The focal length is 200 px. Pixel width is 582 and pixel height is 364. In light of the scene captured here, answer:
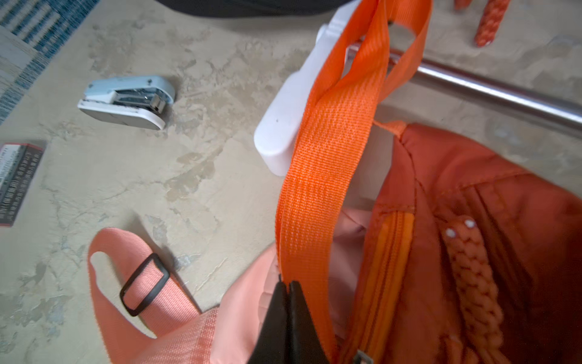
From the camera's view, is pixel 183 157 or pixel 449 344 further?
pixel 183 157

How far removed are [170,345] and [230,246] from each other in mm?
76

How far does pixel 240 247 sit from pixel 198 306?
0.058 meters

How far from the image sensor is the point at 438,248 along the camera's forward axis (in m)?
0.113

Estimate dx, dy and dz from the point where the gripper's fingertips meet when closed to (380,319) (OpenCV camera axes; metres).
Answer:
(0.047, 0.016, 0.009)

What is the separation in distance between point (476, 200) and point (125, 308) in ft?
0.946

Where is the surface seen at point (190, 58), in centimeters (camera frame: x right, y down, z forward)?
(-12.7, -14.8, 26.8)

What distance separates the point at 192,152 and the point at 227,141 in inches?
1.60

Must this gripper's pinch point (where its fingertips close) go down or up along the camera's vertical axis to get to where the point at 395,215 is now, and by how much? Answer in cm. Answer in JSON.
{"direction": "up", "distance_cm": 3.1}

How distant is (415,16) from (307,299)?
21.0 centimetres

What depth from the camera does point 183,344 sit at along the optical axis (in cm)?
14.9

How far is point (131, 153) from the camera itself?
23.8 cm

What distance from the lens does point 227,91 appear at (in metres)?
0.242

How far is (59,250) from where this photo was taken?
8.64 inches

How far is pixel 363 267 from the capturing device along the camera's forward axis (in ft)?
0.383

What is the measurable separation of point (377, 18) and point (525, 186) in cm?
13.3

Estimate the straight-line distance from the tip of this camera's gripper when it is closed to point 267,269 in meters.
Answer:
0.070

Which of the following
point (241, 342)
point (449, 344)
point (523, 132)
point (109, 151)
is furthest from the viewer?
point (109, 151)

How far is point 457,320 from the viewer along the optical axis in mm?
105

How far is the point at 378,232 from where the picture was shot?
119mm

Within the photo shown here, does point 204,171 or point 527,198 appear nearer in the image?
point 527,198

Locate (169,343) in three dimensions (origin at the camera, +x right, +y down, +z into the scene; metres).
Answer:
(-0.088, 0.113, 0.152)

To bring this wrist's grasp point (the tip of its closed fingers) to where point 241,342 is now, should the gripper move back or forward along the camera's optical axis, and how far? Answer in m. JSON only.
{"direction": "forward", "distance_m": 0.048}

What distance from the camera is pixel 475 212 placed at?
0.118m

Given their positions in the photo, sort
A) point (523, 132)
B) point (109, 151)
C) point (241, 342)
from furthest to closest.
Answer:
point (109, 151)
point (523, 132)
point (241, 342)

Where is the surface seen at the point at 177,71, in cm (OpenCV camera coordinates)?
(-14.3, -13.1, 26.5)

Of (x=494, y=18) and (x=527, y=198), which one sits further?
(x=494, y=18)
